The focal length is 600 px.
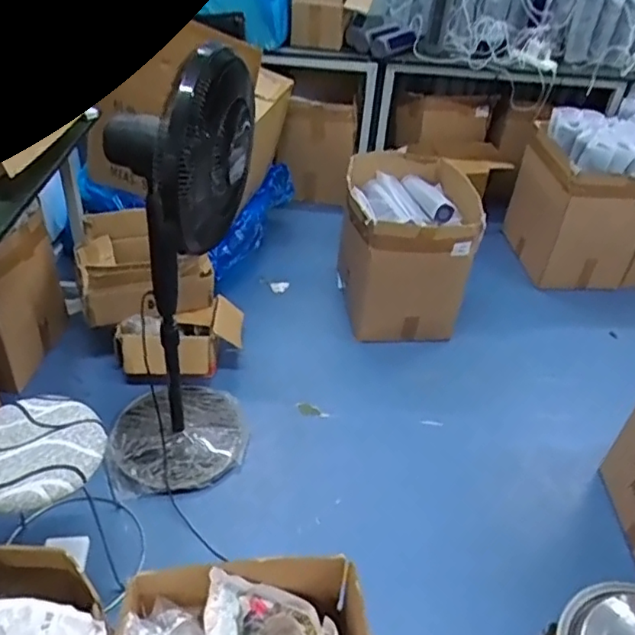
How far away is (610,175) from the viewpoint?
2.253 metres

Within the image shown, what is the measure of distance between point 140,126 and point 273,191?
5.258 feet

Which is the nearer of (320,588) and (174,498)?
(320,588)

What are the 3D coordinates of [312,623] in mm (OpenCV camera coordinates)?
(-9, 540, 1057)

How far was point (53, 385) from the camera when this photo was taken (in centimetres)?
208.8

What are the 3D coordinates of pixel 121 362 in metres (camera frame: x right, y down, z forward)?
(-0.676, 0.154, 2.069)

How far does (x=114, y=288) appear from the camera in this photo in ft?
6.222

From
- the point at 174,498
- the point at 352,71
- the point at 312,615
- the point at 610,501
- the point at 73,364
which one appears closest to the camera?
the point at 312,615

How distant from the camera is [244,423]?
6.402 ft

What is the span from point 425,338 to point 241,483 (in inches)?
36.50

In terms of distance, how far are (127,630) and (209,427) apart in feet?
3.219

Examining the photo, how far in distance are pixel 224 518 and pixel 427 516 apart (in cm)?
81.6

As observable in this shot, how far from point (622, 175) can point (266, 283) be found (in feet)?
4.795

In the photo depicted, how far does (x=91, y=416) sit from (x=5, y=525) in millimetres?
458

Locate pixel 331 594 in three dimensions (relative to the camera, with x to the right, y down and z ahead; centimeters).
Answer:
(2.5, 50.0, 108.1)

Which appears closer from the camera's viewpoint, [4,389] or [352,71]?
[4,389]

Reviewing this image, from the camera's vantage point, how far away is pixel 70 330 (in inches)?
87.89

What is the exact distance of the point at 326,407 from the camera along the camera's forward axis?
2.343 meters

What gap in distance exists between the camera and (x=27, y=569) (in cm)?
101.5

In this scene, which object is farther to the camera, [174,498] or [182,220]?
[174,498]

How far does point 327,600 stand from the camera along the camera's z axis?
108.5 cm

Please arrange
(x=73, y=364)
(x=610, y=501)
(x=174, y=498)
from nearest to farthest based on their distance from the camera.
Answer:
(x=174, y=498), (x=610, y=501), (x=73, y=364)

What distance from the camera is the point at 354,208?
2.127 m
